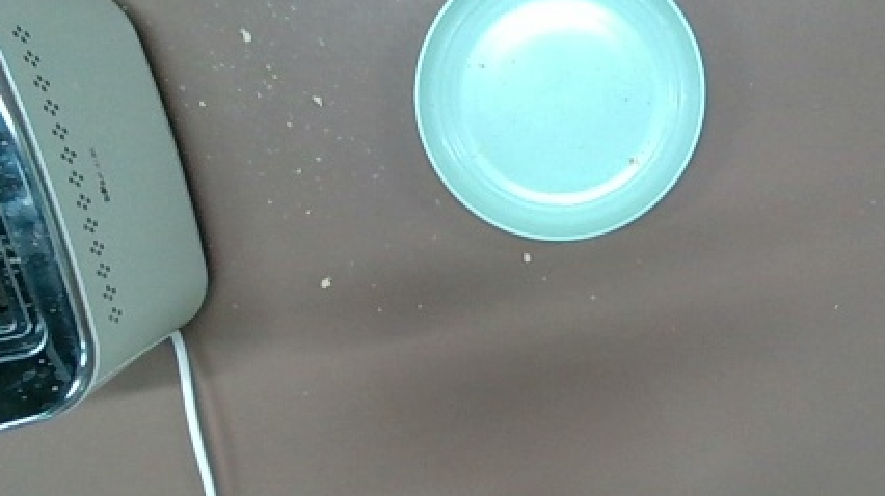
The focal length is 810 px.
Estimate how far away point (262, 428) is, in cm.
62.9
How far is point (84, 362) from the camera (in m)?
0.429
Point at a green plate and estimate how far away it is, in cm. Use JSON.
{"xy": [559, 92], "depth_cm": 56.7}
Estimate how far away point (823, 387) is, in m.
0.625
